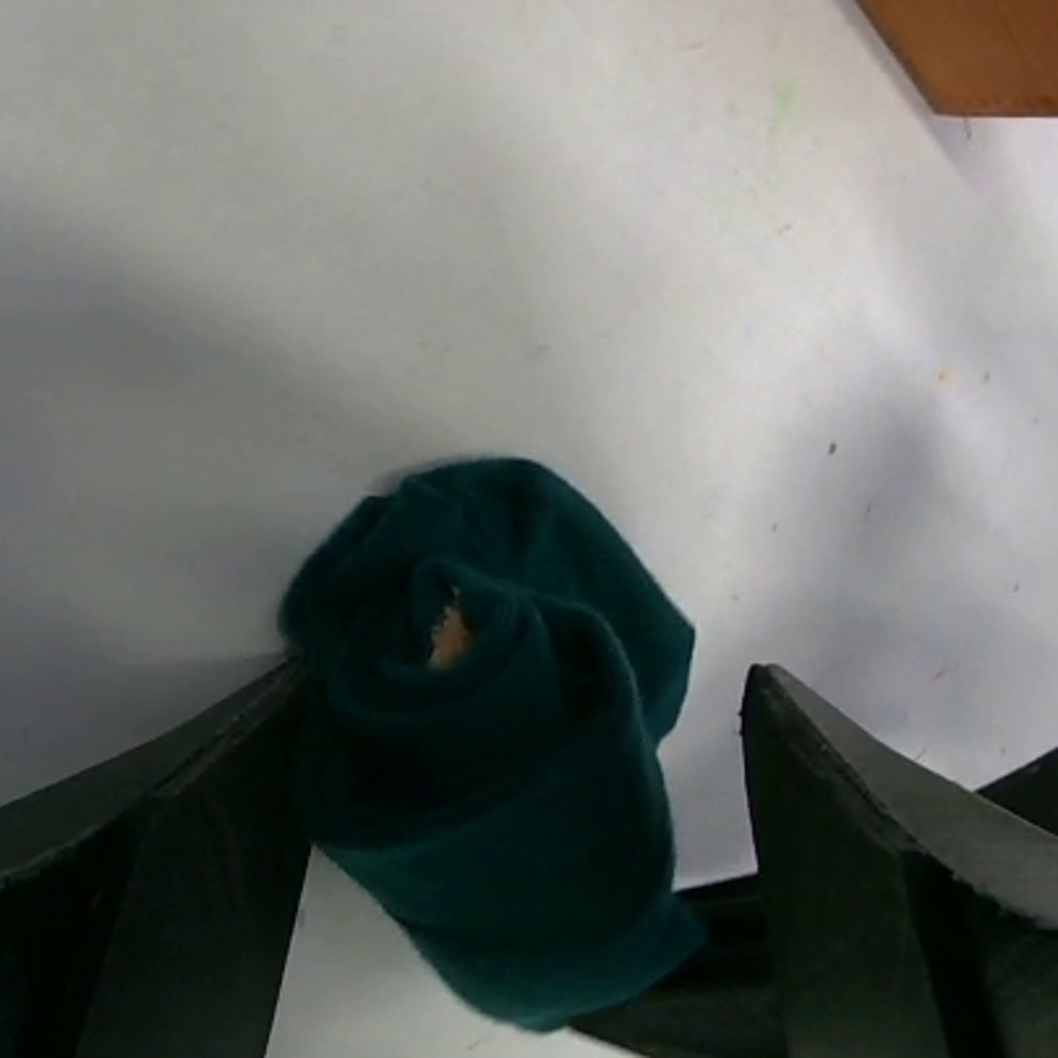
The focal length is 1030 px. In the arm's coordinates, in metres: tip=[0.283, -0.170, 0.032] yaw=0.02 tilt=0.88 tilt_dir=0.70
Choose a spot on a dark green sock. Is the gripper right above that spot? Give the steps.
Dark green sock: at (502, 740)
Spot straight below the gripper: (532, 681)
Gap right in the picture: about -0.013 m
Gap up in the picture: about -0.001 m
Picture right, in the arm's axes = (cos(yaw), sin(yaw)) = (cos(0.02), sin(0.02)) = (1.000, 0.020)
Picture up, in the arm's axes = (-sin(yaw), cos(yaw)) = (-0.020, 1.000)
Move = gap right * picture right + gap up * picture up = -0.013 * (1.000, 0.020) + (-0.001) * (-0.020, 1.000) = (-0.013, -0.001) m
Target = tip + move = (0.283, -0.170) + (-0.013, -0.001) = (0.270, -0.171) m
Length of the move = sqrt((-0.013)^2 + (-0.001)^2) = 0.013 m
Lined up (within 0.02 m)? 0.013 < 0.02, so yes
